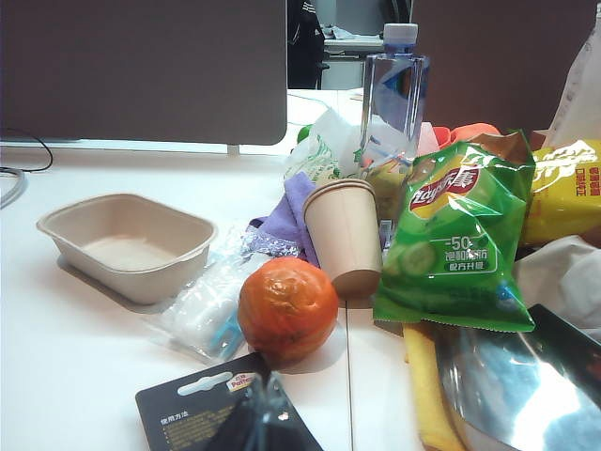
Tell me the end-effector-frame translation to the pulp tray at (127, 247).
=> Measured from the fingertips in the end effector's frame, the pulp tray at (127, 247) lies 20cm to the left, 17cm down and 34cm forward.
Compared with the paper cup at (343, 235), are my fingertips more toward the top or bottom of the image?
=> The fingertips are nearer the bottom of the image than the paper cup at (343, 235).
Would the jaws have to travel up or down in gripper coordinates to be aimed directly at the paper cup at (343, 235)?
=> In the gripper's own frame, the vertical direction toward the paper cup at (343, 235) is down.
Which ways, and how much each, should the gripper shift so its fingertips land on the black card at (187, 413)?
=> The fingertips need to go 7cm to the left, 16cm down and 11cm forward.
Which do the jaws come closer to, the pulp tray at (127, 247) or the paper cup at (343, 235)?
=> That would be the paper cup.
